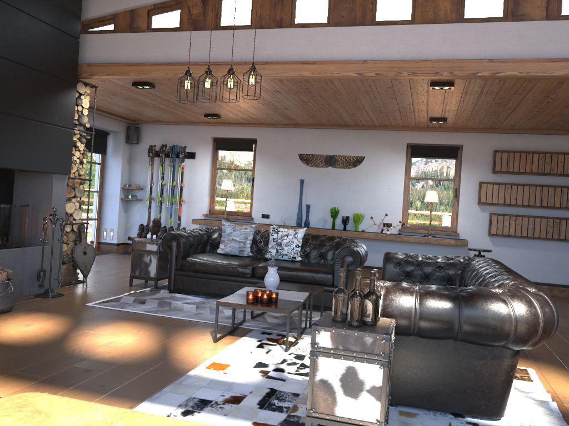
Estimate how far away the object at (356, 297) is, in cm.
259.5
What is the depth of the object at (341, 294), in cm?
268.2
